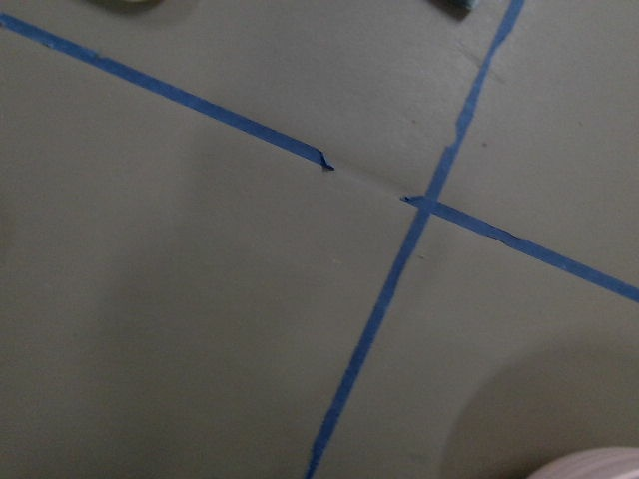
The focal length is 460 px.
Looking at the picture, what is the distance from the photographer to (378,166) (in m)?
0.336

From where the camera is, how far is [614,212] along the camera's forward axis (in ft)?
1.123

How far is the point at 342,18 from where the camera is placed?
13.30 inches

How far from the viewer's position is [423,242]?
1.103 ft

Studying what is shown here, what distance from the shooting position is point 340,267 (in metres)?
0.333

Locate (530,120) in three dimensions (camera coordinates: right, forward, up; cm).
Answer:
(15.5, 34.1, 8.7)

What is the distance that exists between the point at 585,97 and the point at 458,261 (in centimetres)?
15.6

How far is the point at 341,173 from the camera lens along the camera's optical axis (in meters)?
0.335

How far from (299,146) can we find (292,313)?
12.1 centimetres

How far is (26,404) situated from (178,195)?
18.1 cm

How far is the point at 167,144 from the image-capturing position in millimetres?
331

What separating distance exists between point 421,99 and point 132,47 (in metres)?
0.213

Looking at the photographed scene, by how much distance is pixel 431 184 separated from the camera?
0.337 metres

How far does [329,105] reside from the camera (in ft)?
1.101

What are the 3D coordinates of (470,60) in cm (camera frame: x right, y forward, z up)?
(11.1, 34.0, 13.1)

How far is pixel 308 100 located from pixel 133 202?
145mm

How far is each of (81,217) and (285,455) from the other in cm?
22.3

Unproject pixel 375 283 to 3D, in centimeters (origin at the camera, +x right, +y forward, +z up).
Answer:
(4.0, 33.4, -3.3)
